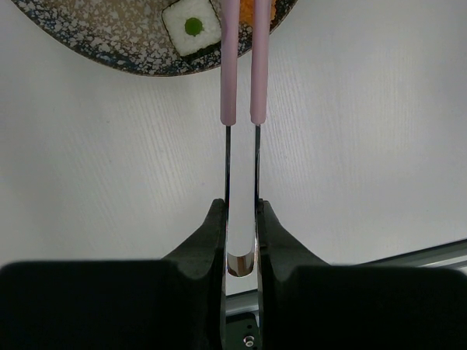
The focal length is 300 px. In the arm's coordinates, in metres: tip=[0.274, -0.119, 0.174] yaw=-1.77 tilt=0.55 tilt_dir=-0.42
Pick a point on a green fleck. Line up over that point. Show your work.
Green fleck: pixel (194, 27)
Where the gripper would land: (226, 132)
Error right in the image ≈ -0.027 m
Error up in the image ≈ 0.093 m
Image right, in the arm's axes = (cos(yaw), sin(yaw)) = (cos(-1.77), sin(-1.77)) = (-0.198, -0.980)
Image up, in the arm's axes = (-sin(yaw), cos(yaw)) = (0.980, -0.198)
Move = error right · image right + error up · image up = -0.027 · (-0.198, -0.980) + 0.093 · (0.980, -0.198) = (0.096, 0.008) m
New position = tip + move = (0.274, -0.119) + (0.096, 0.008) = (0.370, -0.111) m
Length of the move = √(0.096² + 0.008²) = 0.096 m
Lined up to begin with (within 0.02 m)? 0.096 ≥ 0.02, so no
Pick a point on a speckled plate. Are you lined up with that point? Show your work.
Speckled plate: pixel (114, 28)
Where the gripper would land: (226, 132)
Error right in the image ≈ -0.093 m
Error up in the image ≈ 0.093 m
Image right, in the arm's axes = (cos(yaw), sin(yaw)) = (cos(-1.77), sin(-1.77)) = (-0.198, -0.980)
Image up, in the arm's axes = (-sin(yaw), cos(yaw)) = (0.980, -0.198)
Move = error right · image right + error up · image up = -0.093 · (-0.198, -0.980) + 0.093 · (0.980, -0.198) = (0.110, 0.073) m
New position = tip + move = (0.274, -0.119) + (0.110, 0.073) = (0.384, -0.046) m
Length of the move = √(0.110² + 0.073²) = 0.132 m
Lined up (within 0.02 m)? 0.132 ≥ 0.02, so no
